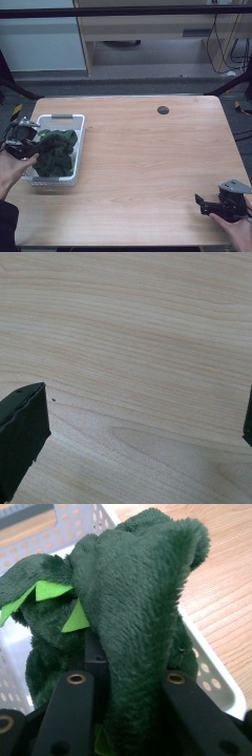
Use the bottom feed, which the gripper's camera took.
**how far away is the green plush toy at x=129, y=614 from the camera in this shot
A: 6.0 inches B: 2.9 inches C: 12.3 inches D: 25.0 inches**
B

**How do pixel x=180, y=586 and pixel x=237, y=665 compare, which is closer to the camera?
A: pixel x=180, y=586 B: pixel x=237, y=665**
A

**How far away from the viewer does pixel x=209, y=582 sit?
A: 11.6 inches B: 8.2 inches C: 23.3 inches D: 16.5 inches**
A

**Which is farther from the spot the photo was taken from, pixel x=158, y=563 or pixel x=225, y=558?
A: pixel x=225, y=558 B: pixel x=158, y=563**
A

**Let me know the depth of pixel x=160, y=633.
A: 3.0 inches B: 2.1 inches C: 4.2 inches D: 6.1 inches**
A

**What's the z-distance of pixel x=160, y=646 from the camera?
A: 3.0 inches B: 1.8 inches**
A

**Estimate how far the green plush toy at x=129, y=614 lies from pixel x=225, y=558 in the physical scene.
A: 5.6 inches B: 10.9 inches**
B

